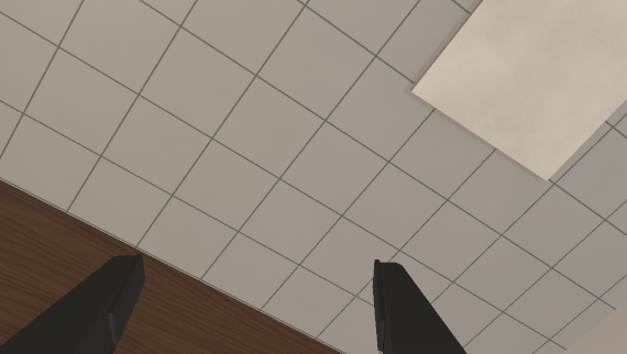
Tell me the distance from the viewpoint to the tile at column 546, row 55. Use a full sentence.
In this image, the depth of the tile at column 546, row 55 is roughly 0.333 m.
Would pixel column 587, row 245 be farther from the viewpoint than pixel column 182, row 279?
No
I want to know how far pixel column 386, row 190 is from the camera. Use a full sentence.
From the viewpoint of this photo, pixel column 386, row 190 is 0.377 m away.
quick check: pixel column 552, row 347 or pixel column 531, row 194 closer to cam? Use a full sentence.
For pixel column 552, row 347 versus pixel column 531, row 194, closer to the camera is pixel column 531, row 194.
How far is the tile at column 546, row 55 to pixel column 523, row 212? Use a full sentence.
distance from the tile at column 546, row 55 to pixel column 523, row 212 is roughly 0.103 m
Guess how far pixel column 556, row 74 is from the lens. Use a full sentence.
The camera's distance to pixel column 556, row 74 comes out to 0.338 m.
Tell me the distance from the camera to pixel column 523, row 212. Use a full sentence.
The z-distance from the camera to pixel column 523, row 212 is 0.386 m.
